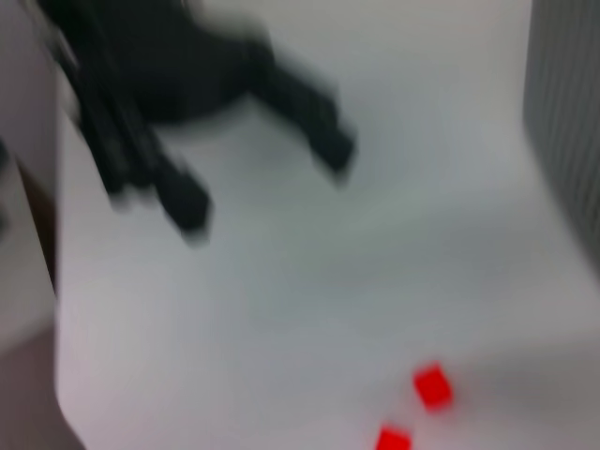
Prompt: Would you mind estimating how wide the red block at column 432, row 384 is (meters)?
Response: 0.016 m

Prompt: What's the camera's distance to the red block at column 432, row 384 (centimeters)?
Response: 28.1 cm

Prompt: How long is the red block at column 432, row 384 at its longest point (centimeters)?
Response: 2.3 cm

